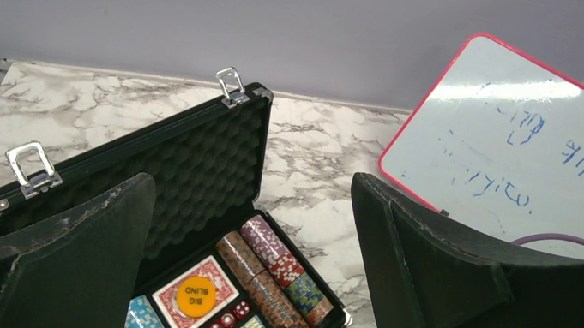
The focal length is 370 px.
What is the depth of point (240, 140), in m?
0.460
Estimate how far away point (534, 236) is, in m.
0.596
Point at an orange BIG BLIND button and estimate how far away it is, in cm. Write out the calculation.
Pixel: (197, 290)
Edge pixels: (176, 297), (215, 297)
Apparent span = 215 - 176 = 39 px
True span ≈ 4.9 cm
Distance from the camera = focal length * true span / apparent span = 370 * 4.9 / 39 = 46.5 cm
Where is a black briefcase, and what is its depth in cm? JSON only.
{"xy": [200, 151], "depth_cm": 41.9}
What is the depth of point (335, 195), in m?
0.649
